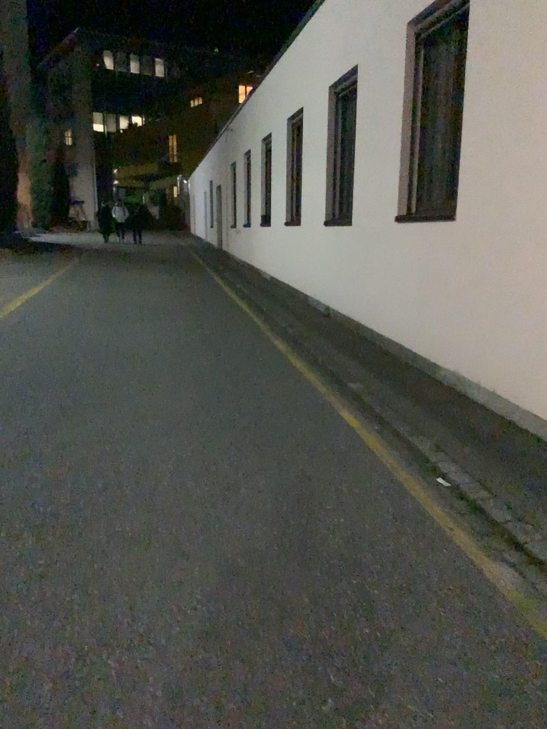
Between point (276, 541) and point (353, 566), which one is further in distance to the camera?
point (276, 541)

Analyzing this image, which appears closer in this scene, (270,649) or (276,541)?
(270,649)

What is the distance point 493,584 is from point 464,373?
2.44 m

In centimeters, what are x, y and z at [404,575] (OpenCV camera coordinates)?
(53, 88, 244)

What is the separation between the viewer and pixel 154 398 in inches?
178

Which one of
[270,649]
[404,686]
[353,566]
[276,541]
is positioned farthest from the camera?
[276,541]

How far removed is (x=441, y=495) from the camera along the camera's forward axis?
3170mm

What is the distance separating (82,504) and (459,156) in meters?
3.60

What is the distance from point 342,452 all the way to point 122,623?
1.88 m

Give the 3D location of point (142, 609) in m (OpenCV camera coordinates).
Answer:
(-0.46, 0.90, 2.17)

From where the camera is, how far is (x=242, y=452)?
11.9ft

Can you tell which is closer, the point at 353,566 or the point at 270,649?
the point at 270,649

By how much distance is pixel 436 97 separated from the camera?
4.96 m

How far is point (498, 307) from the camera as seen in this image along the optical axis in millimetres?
4133

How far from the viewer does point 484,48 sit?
13.7ft

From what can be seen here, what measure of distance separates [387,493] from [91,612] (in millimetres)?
1628

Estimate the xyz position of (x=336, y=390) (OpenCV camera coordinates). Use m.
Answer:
(0.51, 0.27, 4.90)

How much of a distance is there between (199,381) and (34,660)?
318 centimetres

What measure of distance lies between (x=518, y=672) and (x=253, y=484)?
5.19ft

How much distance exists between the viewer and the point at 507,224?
3998 mm

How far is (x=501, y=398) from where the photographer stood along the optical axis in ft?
13.7

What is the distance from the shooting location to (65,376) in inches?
196

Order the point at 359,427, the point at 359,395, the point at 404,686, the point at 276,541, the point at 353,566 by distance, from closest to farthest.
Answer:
1. the point at 404,686
2. the point at 353,566
3. the point at 276,541
4. the point at 359,427
5. the point at 359,395
